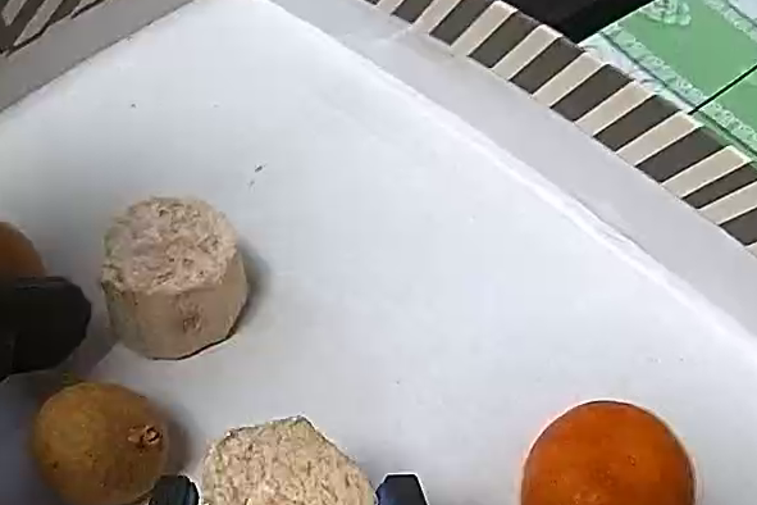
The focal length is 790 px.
Question: Suppose someone rolled the mandarin at (606, 488) directly at the round pale chunk. Would it head toward the left or right of the photo?
Answer: Left.

Question: If a person has spotted the mandarin at (606, 488), is looking rightward in the picture the right advice for finding the round pale chunk?
Answer: No.

Question: If you cropped rows off the top of the photo one at a time, which of the mandarin at (606, 488) or the round pale chunk would disappear first?
Answer: The round pale chunk.

Question: When a scanner sweeps this picture from top to bottom, does it reach the small tan fruit at (94, 445) earlier than the round pale chunk?
Answer: No.

